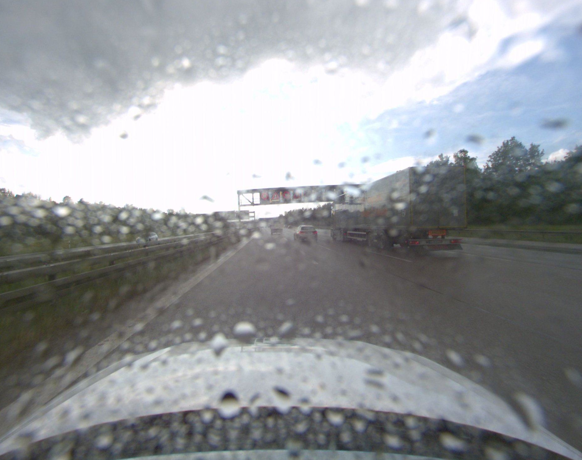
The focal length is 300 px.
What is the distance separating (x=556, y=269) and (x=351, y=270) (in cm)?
600

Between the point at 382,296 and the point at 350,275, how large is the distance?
238 centimetres

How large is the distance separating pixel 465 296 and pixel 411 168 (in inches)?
304

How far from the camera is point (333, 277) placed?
8577 millimetres

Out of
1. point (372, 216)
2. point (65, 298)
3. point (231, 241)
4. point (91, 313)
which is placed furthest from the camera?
point (231, 241)

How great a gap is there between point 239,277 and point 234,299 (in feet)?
8.45

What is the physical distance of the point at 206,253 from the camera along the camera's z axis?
1456 cm

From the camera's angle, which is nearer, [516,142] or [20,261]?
[20,261]

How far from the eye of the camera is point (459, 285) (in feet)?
24.3

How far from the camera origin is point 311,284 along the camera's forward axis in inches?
295

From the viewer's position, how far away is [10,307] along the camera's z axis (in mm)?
3710

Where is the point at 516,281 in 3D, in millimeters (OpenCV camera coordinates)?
(5515, 1245, 7961)

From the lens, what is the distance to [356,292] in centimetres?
668

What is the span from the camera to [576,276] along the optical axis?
854cm

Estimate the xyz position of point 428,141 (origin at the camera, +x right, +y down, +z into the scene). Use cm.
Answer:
(553, -357, 1266)

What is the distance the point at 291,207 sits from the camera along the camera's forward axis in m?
53.5

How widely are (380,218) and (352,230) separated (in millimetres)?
6233

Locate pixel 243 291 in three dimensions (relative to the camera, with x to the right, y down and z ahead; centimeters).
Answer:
(-110, 138, 685)

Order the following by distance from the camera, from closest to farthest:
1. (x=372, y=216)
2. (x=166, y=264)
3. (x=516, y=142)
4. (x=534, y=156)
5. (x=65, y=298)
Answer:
(x=65, y=298) → (x=166, y=264) → (x=372, y=216) → (x=534, y=156) → (x=516, y=142)

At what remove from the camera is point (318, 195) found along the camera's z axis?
177 ft

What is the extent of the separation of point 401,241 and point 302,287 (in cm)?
943

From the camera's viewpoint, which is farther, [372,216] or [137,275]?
[372,216]

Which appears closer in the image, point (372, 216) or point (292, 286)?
point (292, 286)
